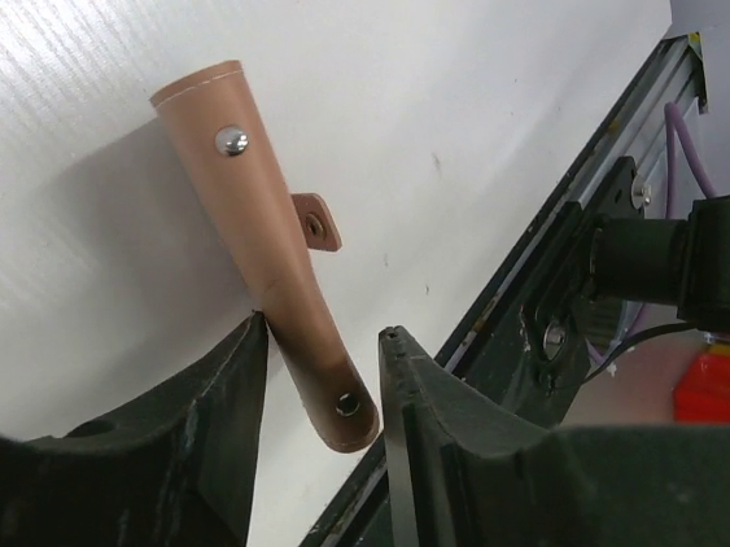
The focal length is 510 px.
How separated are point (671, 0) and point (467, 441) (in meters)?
0.61

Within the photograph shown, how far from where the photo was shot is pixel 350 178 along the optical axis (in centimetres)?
22.6

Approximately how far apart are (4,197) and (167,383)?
85 mm

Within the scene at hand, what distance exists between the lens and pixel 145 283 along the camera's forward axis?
167mm

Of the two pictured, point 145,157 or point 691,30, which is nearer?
point 145,157

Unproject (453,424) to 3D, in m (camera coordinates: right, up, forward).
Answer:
(0.013, -0.023, 0.076)

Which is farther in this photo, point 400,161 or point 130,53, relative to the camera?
point 400,161

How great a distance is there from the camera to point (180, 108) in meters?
0.11

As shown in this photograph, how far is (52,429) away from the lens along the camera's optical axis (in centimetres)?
15.1

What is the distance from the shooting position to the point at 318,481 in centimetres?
23.0

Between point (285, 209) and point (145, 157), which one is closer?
point (285, 209)

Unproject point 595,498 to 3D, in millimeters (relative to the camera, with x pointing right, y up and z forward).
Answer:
(14, -14, 31)

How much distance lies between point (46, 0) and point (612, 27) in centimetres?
40.9

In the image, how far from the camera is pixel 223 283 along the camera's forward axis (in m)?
0.19

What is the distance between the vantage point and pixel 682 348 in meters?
0.62

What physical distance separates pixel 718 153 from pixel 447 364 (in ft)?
1.62

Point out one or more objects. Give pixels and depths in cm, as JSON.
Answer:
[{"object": "card holder", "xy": [272, 248], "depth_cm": 12.1}]

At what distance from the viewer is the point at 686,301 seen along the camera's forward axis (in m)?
0.33
